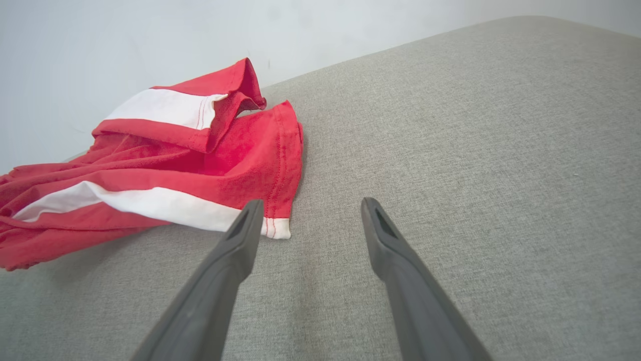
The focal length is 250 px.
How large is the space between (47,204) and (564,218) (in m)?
0.36

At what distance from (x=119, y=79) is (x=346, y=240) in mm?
731

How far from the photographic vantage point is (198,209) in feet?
0.53

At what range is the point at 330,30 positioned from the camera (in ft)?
1.69

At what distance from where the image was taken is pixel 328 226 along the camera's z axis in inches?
6.56

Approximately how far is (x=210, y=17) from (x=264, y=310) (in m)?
0.60

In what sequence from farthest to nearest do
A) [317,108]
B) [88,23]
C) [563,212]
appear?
[88,23], [317,108], [563,212]

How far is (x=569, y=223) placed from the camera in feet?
0.42

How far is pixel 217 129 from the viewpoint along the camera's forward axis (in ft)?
0.71

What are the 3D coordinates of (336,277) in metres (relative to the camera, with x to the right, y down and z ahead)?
(0.010, 0.046, 0.146)

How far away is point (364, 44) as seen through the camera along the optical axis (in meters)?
0.54

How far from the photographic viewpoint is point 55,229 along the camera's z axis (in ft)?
0.62

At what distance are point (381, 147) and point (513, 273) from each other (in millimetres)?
122

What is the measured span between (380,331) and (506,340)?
0.189 feet

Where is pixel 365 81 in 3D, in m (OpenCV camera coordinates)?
(0.054, -0.141, 0.289)

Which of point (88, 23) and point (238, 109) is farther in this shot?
point (88, 23)

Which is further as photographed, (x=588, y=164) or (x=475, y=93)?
(x=475, y=93)

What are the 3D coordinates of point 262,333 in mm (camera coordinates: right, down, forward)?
(-33, 77, 138)

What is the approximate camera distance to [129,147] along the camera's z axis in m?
0.22

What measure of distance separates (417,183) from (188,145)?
18.7cm

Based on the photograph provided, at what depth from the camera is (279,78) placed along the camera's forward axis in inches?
22.74

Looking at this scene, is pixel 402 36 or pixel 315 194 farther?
pixel 402 36

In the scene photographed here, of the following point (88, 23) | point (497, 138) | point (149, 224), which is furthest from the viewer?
point (88, 23)
